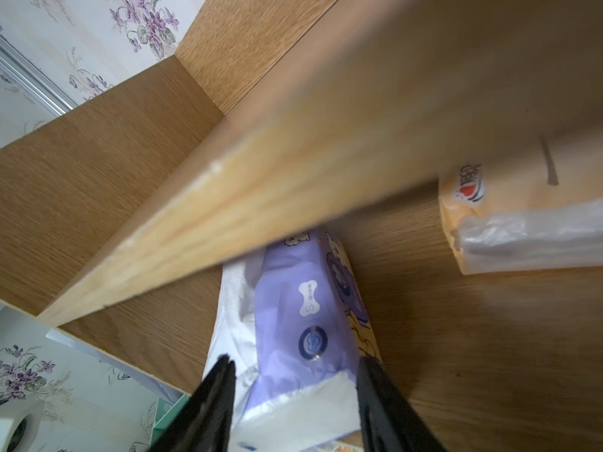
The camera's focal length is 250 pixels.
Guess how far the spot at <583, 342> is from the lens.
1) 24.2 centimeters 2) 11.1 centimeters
2)
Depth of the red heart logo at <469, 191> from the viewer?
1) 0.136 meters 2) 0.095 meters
1)
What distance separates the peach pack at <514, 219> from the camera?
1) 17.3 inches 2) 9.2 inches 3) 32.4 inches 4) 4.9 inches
4)
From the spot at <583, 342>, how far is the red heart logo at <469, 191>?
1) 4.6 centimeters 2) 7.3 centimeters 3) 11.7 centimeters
2)
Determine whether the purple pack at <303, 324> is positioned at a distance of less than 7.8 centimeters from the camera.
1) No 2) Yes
1)
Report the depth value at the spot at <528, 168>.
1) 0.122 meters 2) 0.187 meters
1)
